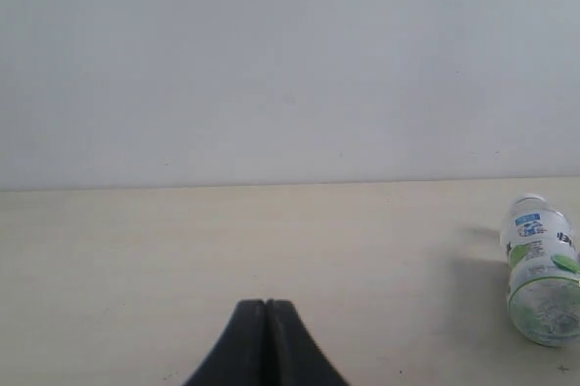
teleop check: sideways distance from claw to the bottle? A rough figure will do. right by 27 cm
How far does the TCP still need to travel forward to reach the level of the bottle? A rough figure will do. 34 cm
